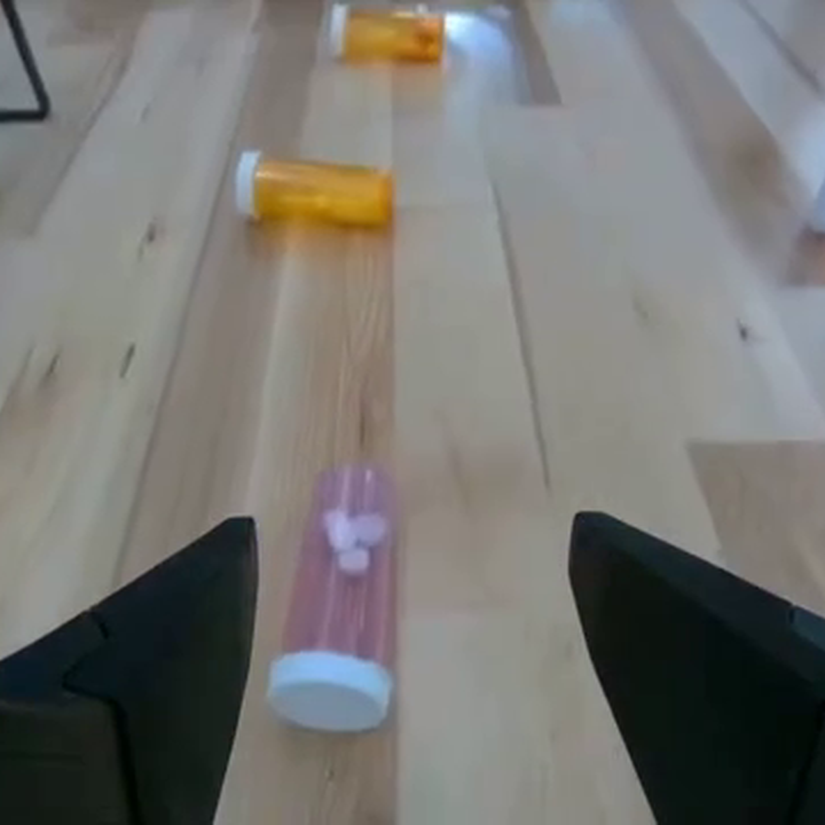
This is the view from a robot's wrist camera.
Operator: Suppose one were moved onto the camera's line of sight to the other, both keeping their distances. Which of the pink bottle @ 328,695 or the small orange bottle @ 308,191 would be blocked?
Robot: the small orange bottle
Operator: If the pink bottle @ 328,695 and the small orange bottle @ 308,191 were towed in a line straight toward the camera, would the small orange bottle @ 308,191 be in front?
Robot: no
